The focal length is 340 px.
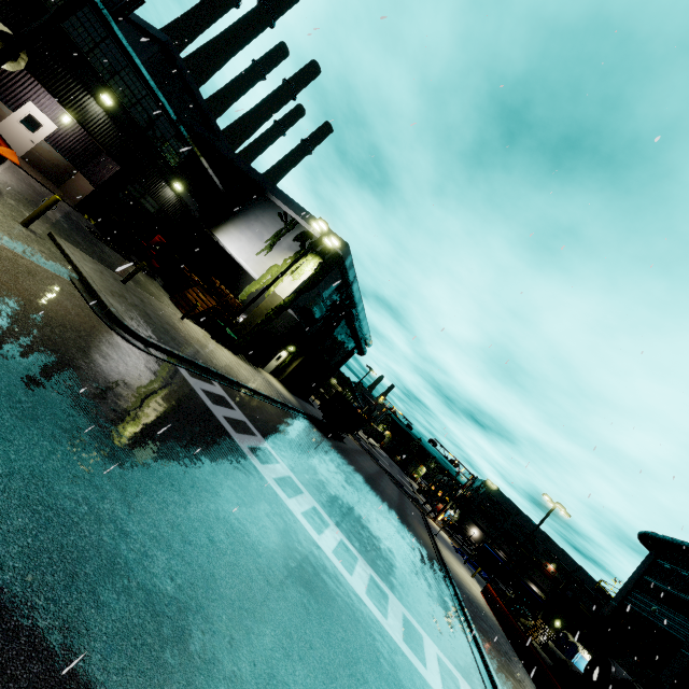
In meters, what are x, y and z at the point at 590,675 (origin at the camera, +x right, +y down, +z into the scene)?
(13.44, 18.09, 18.83)

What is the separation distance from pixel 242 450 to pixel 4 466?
281 inches

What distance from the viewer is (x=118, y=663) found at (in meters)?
3.39

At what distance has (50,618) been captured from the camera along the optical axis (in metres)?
3.22

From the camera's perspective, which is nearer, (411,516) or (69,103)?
(69,103)

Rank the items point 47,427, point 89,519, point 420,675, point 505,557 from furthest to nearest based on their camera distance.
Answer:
point 505,557 → point 420,675 → point 47,427 → point 89,519

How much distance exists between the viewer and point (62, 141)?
1881 centimetres

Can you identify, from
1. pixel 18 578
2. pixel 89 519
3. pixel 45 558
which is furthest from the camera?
pixel 89 519

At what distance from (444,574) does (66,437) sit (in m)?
24.6

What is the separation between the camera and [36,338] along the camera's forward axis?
663 centimetres

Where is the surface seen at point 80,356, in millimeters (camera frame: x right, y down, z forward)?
(-5685, 266, 7410)

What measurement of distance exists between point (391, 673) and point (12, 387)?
29.7ft

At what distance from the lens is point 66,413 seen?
5629 millimetres

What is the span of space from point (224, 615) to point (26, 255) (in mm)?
10252

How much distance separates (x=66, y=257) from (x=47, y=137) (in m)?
12.5

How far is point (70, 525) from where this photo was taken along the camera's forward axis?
413cm

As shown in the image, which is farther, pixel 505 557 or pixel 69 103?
pixel 505 557

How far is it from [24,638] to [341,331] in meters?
33.6

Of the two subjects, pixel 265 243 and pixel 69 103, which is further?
pixel 265 243

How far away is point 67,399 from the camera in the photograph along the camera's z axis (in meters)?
5.93

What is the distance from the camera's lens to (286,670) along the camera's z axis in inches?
200

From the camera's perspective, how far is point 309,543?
369 inches

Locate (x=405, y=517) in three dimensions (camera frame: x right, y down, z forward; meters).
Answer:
(5.37, 15.26, 30.42)
